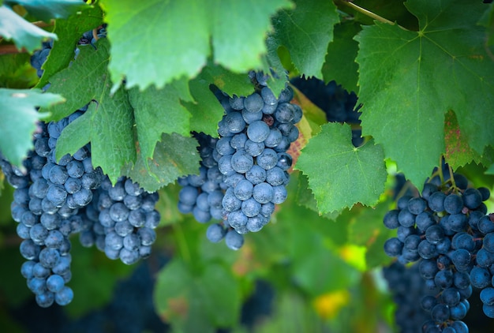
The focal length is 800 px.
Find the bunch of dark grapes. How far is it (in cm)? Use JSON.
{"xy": [243, 163], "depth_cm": 55.7}
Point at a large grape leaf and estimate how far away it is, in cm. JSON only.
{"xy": [99, 114], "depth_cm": 55.9}
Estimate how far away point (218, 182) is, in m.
0.610
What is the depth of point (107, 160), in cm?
55.4
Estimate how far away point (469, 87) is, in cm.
56.0
